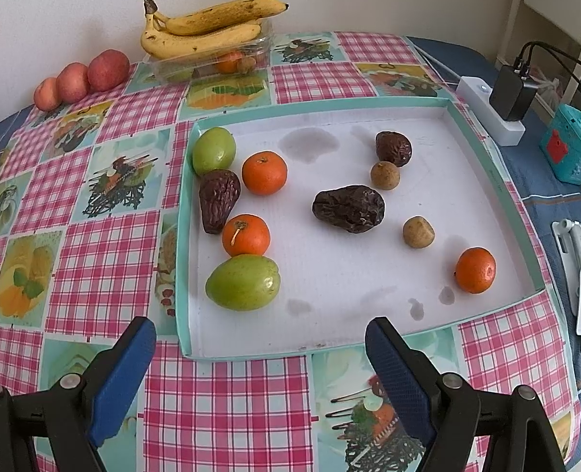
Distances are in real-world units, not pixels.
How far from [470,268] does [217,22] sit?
424 mm

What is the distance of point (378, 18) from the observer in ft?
1.38

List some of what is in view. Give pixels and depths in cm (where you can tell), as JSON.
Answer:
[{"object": "black charger", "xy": [510, 95]}, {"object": "tray", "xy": [469, 174], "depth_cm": 26.3}, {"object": "teal box", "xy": [573, 148]}]

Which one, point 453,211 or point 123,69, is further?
point 123,69

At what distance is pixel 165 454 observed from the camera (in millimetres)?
154

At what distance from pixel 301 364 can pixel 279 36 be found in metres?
0.51

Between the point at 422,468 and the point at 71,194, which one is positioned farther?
the point at 71,194

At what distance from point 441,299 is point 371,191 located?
0.331 feet

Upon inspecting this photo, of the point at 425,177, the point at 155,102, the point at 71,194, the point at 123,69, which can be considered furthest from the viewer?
the point at 123,69

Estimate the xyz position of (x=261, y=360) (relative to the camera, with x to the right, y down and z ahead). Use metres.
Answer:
(-0.019, 0.088, 0.194)

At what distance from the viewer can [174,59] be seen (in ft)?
1.03

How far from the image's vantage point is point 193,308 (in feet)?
0.68

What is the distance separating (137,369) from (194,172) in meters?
0.21

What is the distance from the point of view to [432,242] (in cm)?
23.0

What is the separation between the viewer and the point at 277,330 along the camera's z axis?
8.02 inches

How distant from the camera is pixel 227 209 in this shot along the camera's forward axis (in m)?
0.24

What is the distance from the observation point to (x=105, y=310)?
21.3 centimetres

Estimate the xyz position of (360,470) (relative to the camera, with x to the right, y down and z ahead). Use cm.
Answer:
(5.2, 15.6, 14.9)
